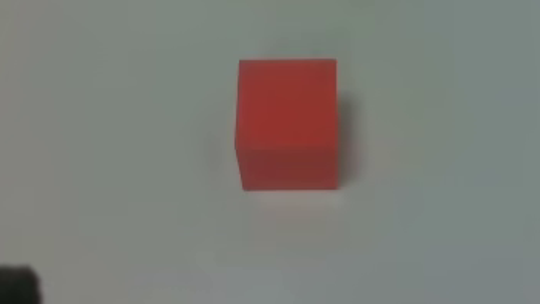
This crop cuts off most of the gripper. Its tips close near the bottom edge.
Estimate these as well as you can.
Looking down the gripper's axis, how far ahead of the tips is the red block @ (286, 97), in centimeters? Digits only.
24.1
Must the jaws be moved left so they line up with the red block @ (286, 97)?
Yep.
